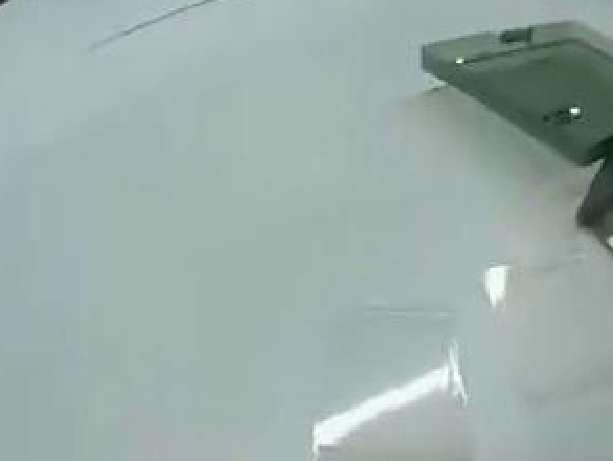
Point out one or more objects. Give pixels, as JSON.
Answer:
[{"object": "apparent clear divider", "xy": [390, 420]}]

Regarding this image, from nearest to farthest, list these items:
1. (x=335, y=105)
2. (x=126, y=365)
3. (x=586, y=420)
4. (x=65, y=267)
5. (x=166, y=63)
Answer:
1. (x=586, y=420)
2. (x=126, y=365)
3. (x=65, y=267)
4. (x=335, y=105)
5. (x=166, y=63)

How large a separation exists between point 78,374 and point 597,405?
0.202 metres

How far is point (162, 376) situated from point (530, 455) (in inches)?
5.28

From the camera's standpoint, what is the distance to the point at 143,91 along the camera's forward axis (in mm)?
284

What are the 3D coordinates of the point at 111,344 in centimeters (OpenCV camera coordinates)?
(-8.0, 4.2, 16.2)

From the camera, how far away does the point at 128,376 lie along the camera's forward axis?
6.02 inches

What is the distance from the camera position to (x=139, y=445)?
135 mm

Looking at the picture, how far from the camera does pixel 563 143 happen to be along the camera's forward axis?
16.8 cm

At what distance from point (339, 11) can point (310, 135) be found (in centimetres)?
17.6

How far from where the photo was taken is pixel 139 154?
237 millimetres

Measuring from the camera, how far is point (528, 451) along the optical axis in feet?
0.391

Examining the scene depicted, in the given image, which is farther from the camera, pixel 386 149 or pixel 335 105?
pixel 335 105

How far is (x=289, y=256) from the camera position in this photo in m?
0.180

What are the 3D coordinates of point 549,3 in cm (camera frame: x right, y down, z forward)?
(23.7, -25.6, 37.5)

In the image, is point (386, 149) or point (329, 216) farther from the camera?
point (386, 149)

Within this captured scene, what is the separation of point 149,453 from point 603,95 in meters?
0.290

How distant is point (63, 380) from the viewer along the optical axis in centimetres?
15.4
